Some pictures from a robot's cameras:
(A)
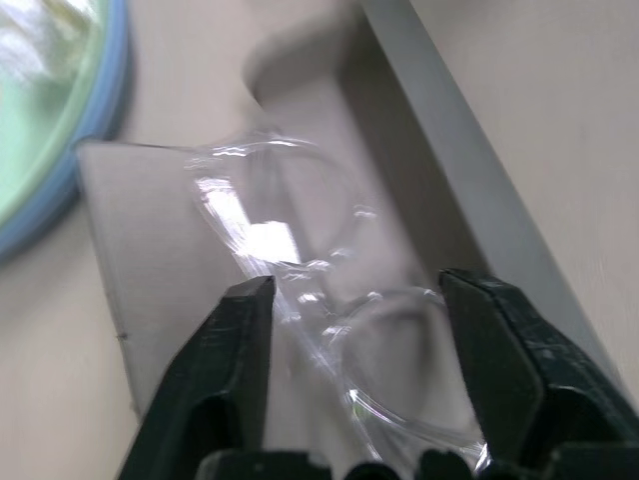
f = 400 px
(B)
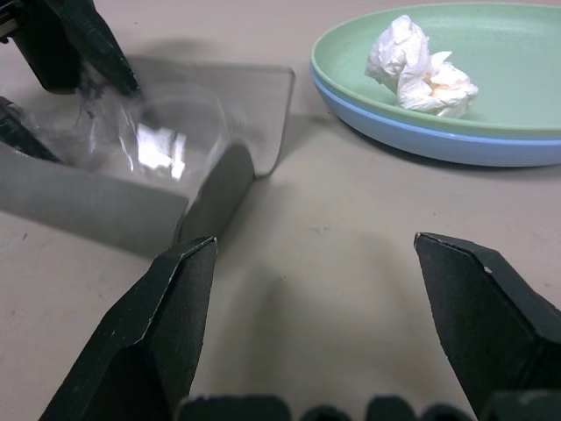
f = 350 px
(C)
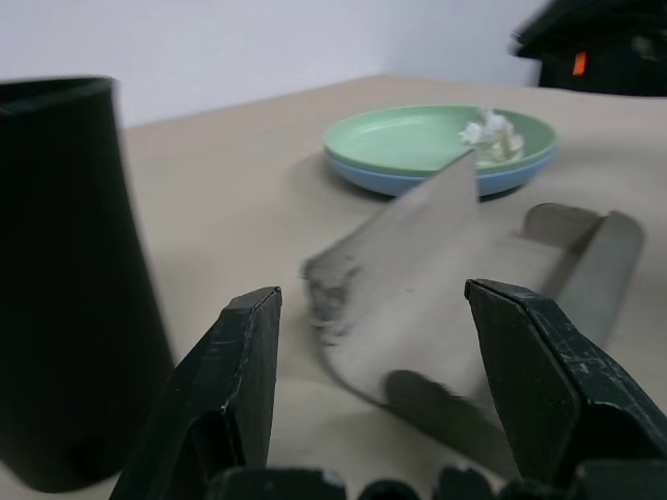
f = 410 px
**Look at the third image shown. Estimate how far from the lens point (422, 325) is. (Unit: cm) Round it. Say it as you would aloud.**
eighteen centimetres

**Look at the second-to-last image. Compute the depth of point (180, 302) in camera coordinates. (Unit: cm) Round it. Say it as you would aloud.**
seven centimetres

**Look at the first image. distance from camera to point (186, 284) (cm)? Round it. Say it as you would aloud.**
twelve centimetres

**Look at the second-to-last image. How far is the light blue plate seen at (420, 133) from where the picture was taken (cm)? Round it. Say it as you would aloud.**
fifteen centimetres

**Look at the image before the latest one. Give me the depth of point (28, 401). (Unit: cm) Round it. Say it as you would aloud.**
ten centimetres

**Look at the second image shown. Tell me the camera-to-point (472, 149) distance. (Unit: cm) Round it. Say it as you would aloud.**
fourteen centimetres

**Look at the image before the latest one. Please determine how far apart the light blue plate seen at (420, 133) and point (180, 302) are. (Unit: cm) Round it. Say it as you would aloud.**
twelve centimetres

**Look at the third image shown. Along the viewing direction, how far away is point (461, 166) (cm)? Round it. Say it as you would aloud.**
twenty-three centimetres

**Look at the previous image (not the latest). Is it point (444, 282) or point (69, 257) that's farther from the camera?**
point (69, 257)

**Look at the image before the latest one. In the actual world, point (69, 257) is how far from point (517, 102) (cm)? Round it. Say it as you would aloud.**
twenty-four centimetres

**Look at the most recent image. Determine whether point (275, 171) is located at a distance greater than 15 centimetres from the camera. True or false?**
true

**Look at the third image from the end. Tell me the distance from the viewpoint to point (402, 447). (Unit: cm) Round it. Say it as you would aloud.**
eleven centimetres

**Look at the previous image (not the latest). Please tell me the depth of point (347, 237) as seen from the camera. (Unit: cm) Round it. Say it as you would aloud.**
fourteen centimetres

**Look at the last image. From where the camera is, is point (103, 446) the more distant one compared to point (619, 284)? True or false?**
false

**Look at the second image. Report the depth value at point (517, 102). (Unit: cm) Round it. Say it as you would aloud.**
nineteen centimetres

